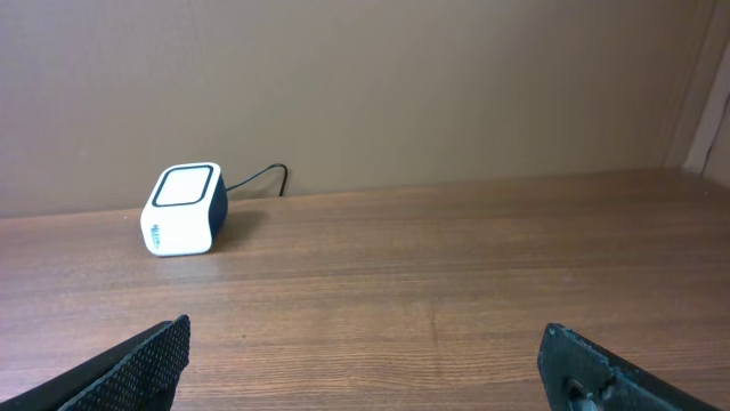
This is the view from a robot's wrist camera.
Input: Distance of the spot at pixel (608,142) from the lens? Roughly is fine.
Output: ~604 millimetres
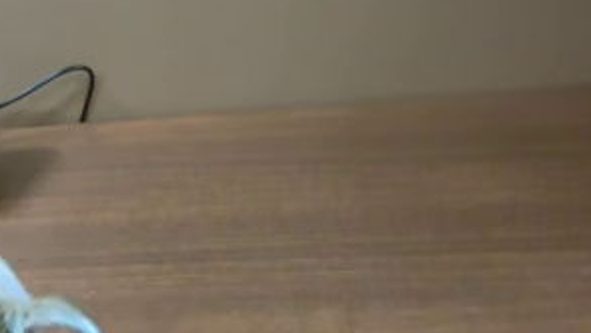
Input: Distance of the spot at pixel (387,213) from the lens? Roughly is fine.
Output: ~468 millimetres
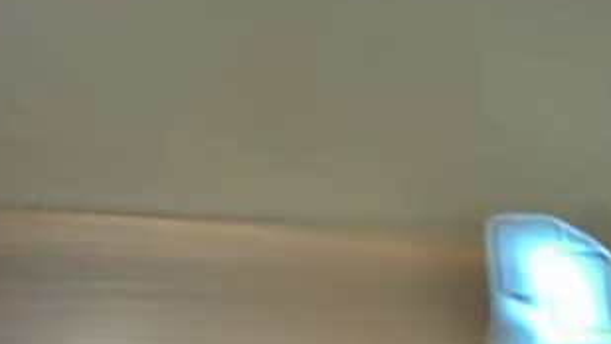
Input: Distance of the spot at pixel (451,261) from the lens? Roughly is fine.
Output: ~718 millimetres
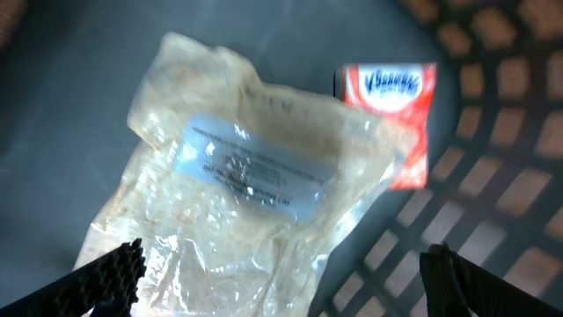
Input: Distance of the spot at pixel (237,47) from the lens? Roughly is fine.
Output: ~163 millimetres
